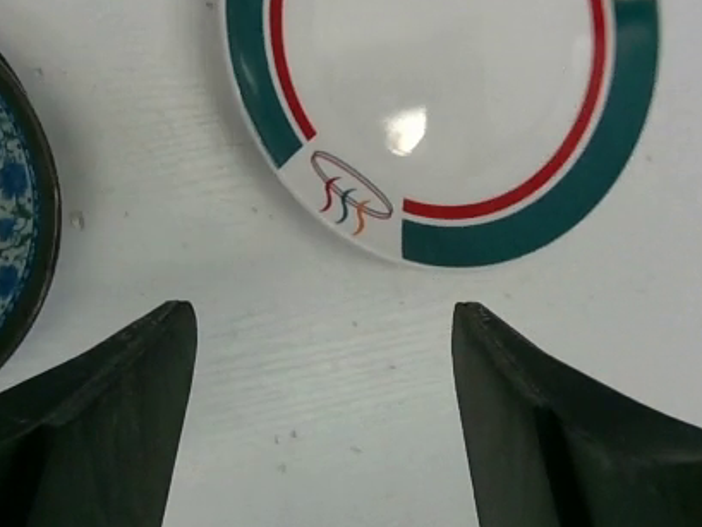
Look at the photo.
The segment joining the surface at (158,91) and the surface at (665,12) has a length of 243 millimetres.
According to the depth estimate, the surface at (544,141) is 309 millimetres from the camera.
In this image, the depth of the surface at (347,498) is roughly 307 millimetres.
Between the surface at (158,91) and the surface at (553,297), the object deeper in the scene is the surface at (553,297).
